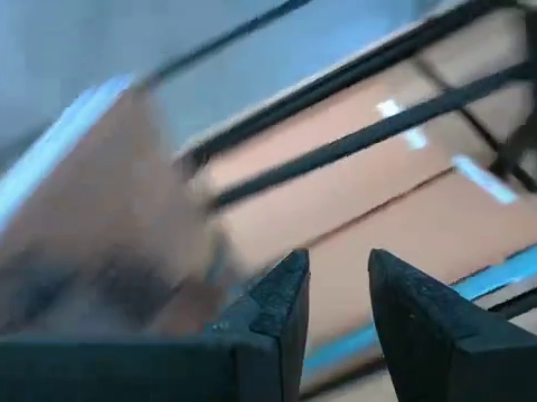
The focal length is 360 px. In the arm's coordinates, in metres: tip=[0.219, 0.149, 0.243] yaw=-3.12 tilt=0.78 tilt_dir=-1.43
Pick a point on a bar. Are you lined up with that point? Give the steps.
Bar: pixel (441, 105)
Spot straight below the gripper: (342, 334)
Error right in the picture ≈ 0.086 m
Error up in the picture ≈ 0.155 m
Picture right, in the arm's axes = (cos(yaw), sin(yaw)) = (cos(-3.12), sin(-3.12)) = (-1.000, -0.022)
Picture up, in the arm's axes = (-sin(yaw), cos(yaw)) = (0.022, -1.000)
Move = error right × picture right + error up × picture up = 0.086 × (-1.000, -0.022) + 0.155 × (0.022, -1.000) = (-0.083, -0.157) m
Target = tip + move = (0.219, 0.149) + (-0.083, -0.157) = (0.136, -0.008) m
Distance to move = √((-0.083)² + (-0.157)²) = 0.178 m
Lined up (within 0.02 m)? 0.178 ≥ 0.02, so no
